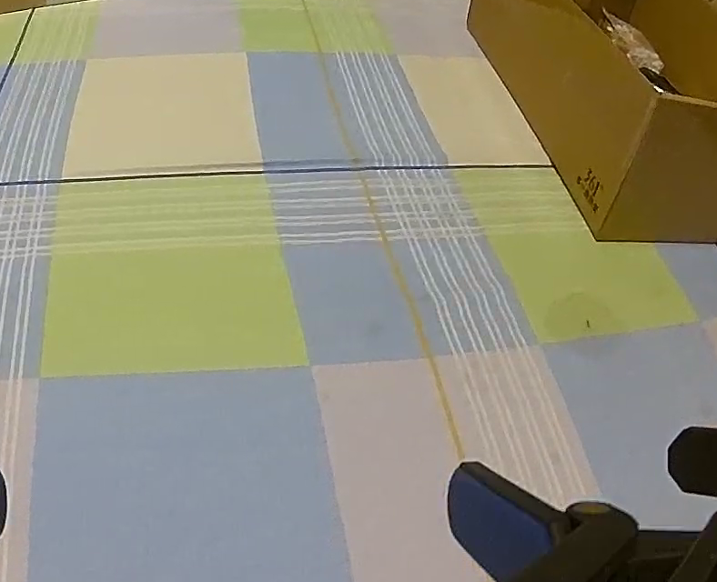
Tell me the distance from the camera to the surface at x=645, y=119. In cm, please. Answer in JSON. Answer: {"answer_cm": 41.6}
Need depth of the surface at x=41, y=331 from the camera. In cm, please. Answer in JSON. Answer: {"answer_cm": 35.2}
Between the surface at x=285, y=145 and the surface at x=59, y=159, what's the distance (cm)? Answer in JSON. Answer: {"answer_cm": 17.0}
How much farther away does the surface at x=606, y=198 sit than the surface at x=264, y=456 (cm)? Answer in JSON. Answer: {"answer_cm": 14.5}
